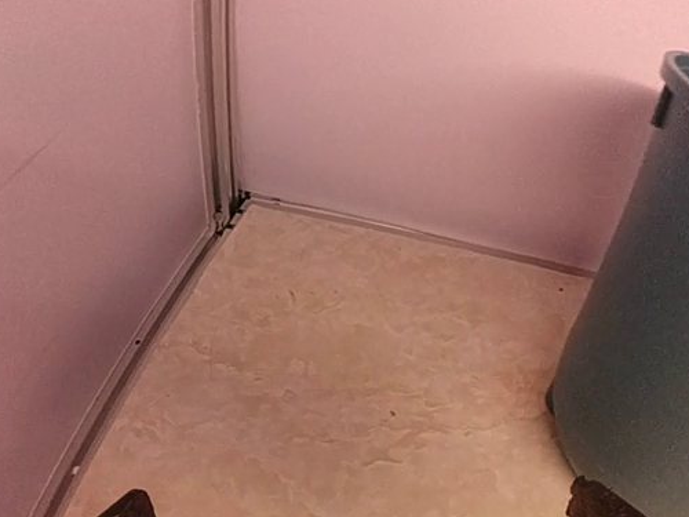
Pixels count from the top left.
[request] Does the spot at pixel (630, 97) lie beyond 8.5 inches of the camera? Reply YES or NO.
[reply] YES
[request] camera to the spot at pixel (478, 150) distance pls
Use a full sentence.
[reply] The spot at pixel (478, 150) has a depth from the camera of 18.2 inches.
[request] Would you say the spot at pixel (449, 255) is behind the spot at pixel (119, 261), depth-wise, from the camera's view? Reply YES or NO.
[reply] YES
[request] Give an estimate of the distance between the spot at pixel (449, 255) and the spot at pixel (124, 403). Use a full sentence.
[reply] Measured in 3D, the distance from the spot at pixel (449, 255) to the spot at pixel (124, 403) is 13.3 inches.
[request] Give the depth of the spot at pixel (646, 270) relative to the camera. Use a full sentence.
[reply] In this image, the depth of the spot at pixel (646, 270) is roughly 8.4 inches.
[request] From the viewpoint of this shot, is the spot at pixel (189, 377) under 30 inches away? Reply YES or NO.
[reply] YES
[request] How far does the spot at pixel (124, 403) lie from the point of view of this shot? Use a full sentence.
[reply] Seen from the camera, the spot at pixel (124, 403) lies at a depth of 13.2 inches.
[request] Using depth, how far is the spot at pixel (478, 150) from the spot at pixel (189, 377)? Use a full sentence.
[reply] The segment joining the spot at pixel (478, 150) and the spot at pixel (189, 377) has a length of 13.3 inches.
